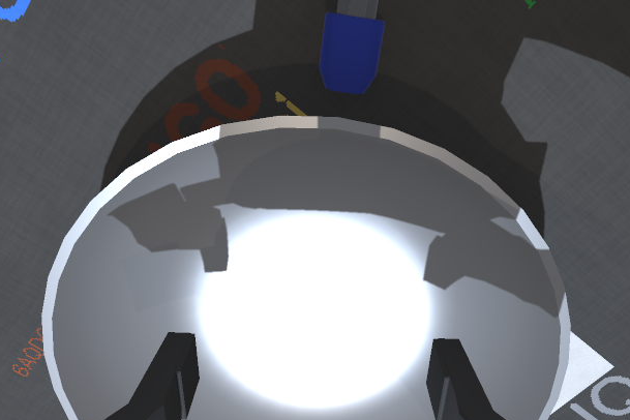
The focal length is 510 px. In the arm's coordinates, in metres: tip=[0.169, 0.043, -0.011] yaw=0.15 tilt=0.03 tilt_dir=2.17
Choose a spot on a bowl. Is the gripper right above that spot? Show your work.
Bowl: pixel (305, 306)
Where the gripper would land: (317, 291)
Error right in the picture ≈ -0.004 m
Error up in the picture ≈ -0.007 m
Picture right, in the arm's axes = (cos(yaw), sin(yaw)) = (cos(0.15), sin(0.15)) = (0.989, 0.149)
Picture up, in the arm's axes = (-sin(yaw), cos(yaw)) = (-0.149, 0.989)
Move = error right · picture right + error up · picture up = -0.004 · (0.989, 0.149) + (-0.007) · (-0.149, 0.989) = (-0.003, -0.008) m
Goal = tip + move = (0.169, 0.043) + (-0.003, -0.008) = (0.166, 0.035) m
Distance to move = √((-0.003)² + (-0.008)²) = 0.009 m
Lined up (within 0.02 m)? 0.009 < 0.02, so yes
